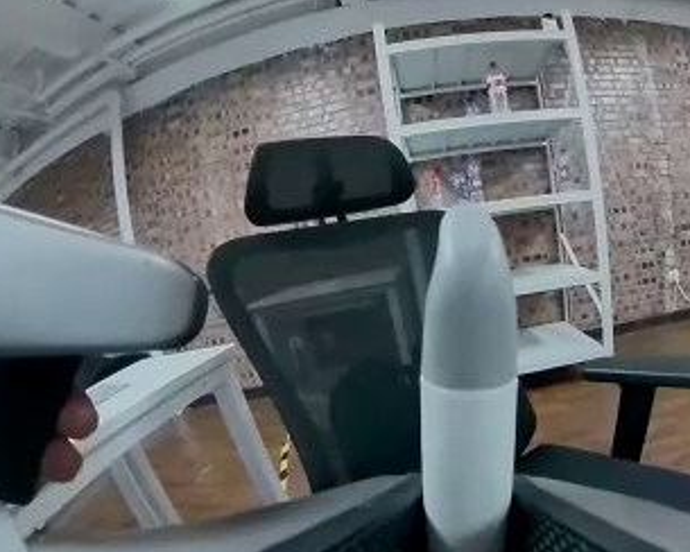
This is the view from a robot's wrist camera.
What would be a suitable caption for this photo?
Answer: A black mesh office chair stands in front of a brick-patterned wall and a white shelving unit, seen from a gripper-mounted camera.
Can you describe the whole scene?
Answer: A black office chair with a mesh back and headrest fills the middle of the view, with grey and white gripper parts in the foreground. Behind it are a white shelving unit holding a few items and a wall with a brick pattern. A white table stands on the wood-look floor to the left, and some fingertips show at the left edge.
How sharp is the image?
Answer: Somewhat soft and low in detail
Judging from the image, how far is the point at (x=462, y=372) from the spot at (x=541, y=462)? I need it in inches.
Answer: 25.7
